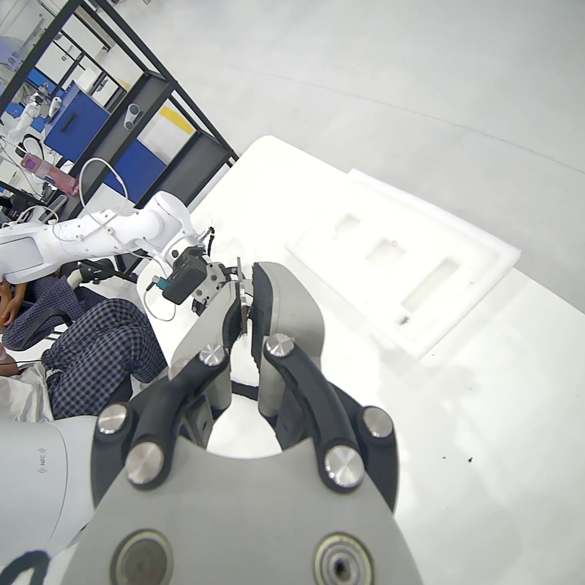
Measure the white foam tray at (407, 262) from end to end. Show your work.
True size ≈ 29.3 cm
Endpoints: (339, 193), (470, 309)
Size in pixels = √((470 - 339)² + (309 - 193)²) = 175 px
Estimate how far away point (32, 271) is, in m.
0.47
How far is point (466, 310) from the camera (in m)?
0.35
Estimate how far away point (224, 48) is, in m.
2.50
